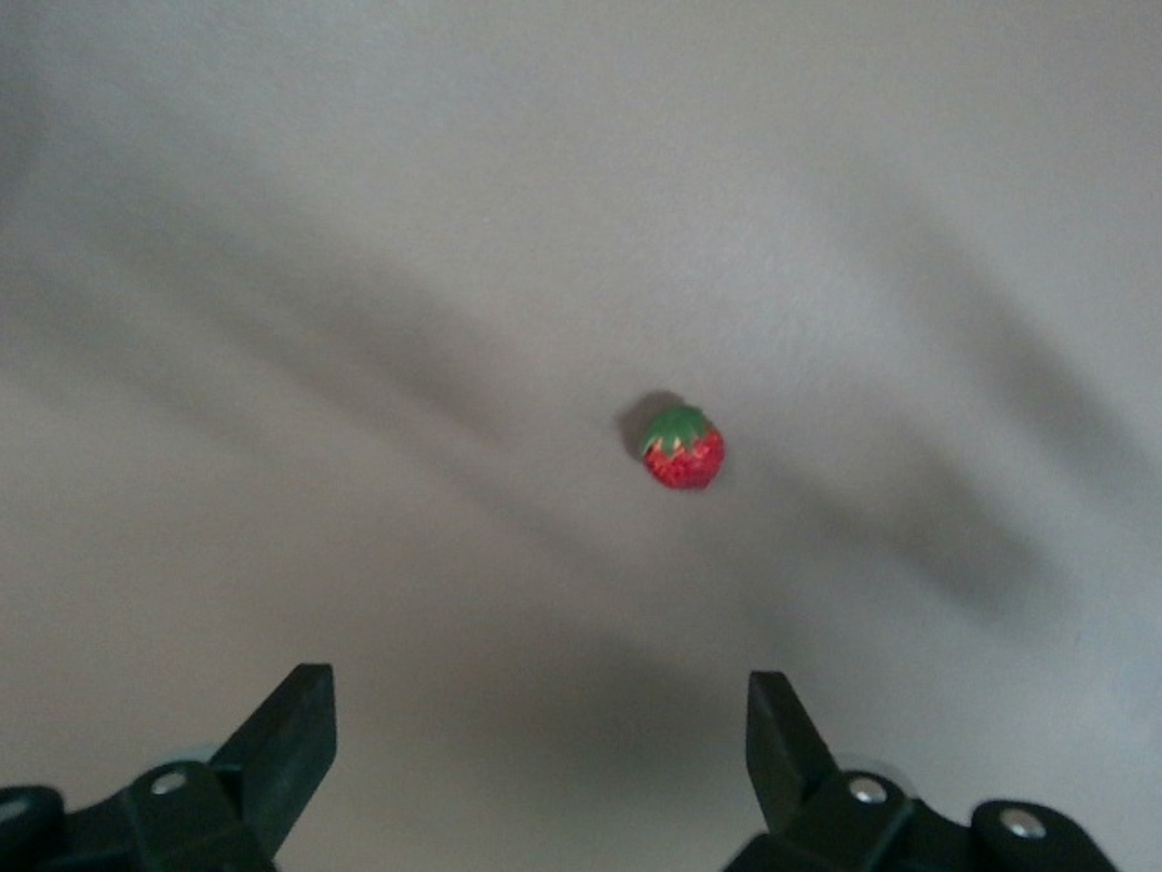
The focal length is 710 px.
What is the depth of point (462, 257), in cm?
25.4
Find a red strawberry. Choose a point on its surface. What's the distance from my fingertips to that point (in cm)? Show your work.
Where the fingertips would meet: at (542, 710), depth ≈ 16.4 cm
Red strawberry: at (683, 449), depth ≈ 27.2 cm
Forward = object depth - fingertip depth = 27.2 - 16.4 = 10.8 cm
Right of the fingertips ≈ 4.8 cm
Down from the fingertips ≈ -6.0 cm
Total distance = √(forward² + right² + down²) = √(10.8² + 4.8² + (-6.0)²) = 13.3 cm
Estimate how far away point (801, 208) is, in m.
0.262
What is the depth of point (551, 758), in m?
0.325
